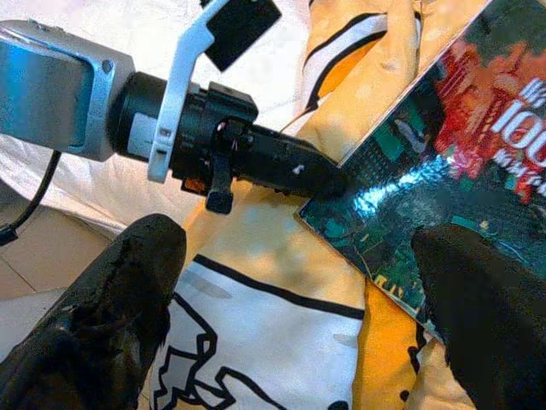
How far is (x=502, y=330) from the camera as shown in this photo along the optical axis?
6.6cm

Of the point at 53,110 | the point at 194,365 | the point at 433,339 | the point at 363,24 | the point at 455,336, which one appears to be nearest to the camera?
the point at 455,336

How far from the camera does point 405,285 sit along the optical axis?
20.7 centimetres

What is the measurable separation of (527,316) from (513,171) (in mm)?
189

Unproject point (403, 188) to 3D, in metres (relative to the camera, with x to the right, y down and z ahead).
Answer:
(0.083, -0.010, 0.222)

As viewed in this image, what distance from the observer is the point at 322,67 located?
301mm

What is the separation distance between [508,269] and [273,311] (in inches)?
6.54

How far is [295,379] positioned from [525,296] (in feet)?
0.57

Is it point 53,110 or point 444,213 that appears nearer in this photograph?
point 53,110

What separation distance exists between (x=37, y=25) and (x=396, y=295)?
229 mm

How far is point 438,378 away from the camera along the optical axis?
203mm

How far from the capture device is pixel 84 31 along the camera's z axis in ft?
1.81

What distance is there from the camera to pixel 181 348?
25.2 cm

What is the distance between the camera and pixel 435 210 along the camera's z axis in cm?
21.8

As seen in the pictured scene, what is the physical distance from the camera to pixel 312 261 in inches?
8.75

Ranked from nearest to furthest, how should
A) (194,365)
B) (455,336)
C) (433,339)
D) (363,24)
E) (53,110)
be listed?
(455,336) < (53,110) < (433,339) < (194,365) < (363,24)

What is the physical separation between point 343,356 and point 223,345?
81mm

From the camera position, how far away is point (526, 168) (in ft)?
0.70

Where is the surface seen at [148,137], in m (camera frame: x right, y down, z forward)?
(-0.062, -0.034, 0.174)

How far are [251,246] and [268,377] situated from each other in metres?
0.08

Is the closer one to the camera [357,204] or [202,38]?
[202,38]

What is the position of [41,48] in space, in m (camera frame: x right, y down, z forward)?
(-0.094, -0.064, 0.142)
